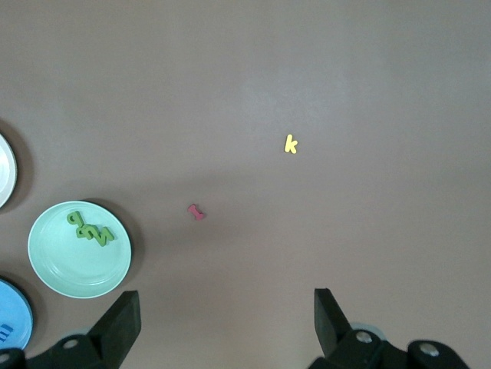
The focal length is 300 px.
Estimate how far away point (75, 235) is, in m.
0.59
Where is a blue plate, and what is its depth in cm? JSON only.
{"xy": [16, 314], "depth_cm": 60.6}
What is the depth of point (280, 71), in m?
0.56
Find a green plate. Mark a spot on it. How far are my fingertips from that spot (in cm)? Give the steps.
Where the fingertips would meet: at (227, 294), depth ≈ 16.4 cm
Green plate: at (79, 268), depth ≈ 60.0 cm
Forward = object depth − fingertip depth = 60.0 − 16.4 = 43.6 cm
Right of the fingertips ≈ -33.1 cm
Down from the fingertips ≈ 10.9 cm
Distance = √(forward² + right² + down²) = √(43.6² + (-33.1)² + 10.9²) = 55.8 cm
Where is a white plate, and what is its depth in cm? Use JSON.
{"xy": [8, 161], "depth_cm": 55.7}
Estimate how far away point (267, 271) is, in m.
0.62
